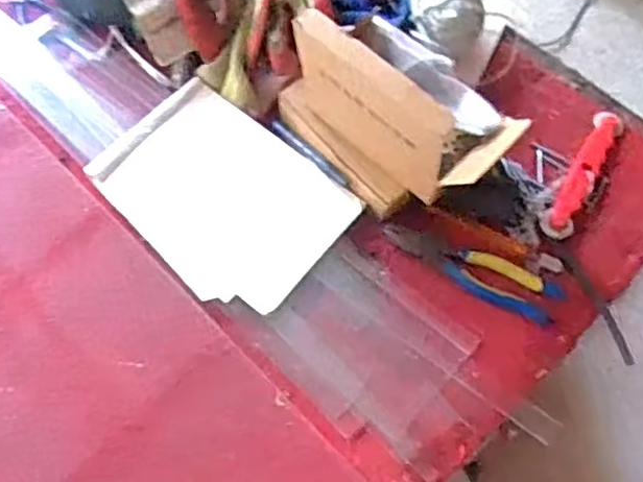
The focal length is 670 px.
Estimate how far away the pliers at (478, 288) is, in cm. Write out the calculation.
Edges: (390, 223), (557, 298)
Physical size across the view ≈ 19.6 cm
Apparent size = √((557 − 390)² + (298 − 223)²) = 183 px
Depth = focal length × physical size / apparent size = 670 × 19.6 / 183 = 71.8 cm
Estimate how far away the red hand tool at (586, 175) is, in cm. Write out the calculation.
Edges: (614, 113), (549, 238)
Physical size across the view ≈ 15.9 cm
Apparent size = √((614 − 549)² + (238 − 113)²) = 141 px
Depth = focal length × physical size / apparent size = 670 × 15.9 / 141 = 75.6 cm
